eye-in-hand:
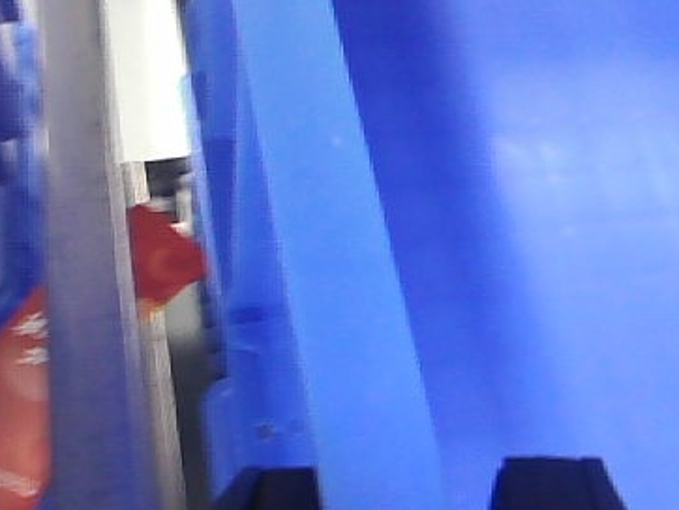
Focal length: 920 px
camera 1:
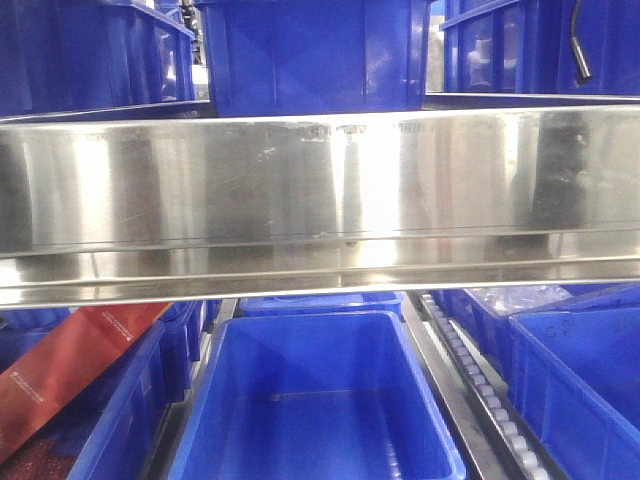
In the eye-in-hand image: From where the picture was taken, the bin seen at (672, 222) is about 32.1 centimeters away.
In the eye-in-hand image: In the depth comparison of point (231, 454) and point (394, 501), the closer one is point (394, 501).
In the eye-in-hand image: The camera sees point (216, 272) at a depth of 29.8 centimeters.
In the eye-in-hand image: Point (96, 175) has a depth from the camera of 46.0 centimeters.
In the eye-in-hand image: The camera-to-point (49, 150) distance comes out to 46.7 centimeters.
